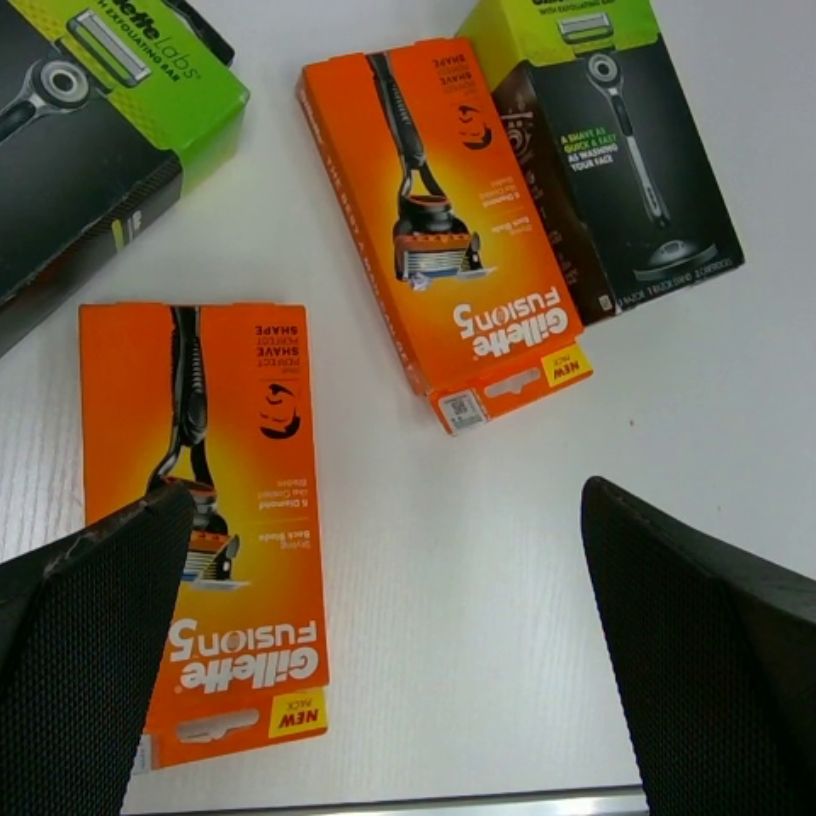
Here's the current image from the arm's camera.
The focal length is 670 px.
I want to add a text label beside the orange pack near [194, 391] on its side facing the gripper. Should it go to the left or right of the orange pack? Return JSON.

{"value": "right"}

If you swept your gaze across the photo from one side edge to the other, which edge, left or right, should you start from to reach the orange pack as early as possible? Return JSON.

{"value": "left"}

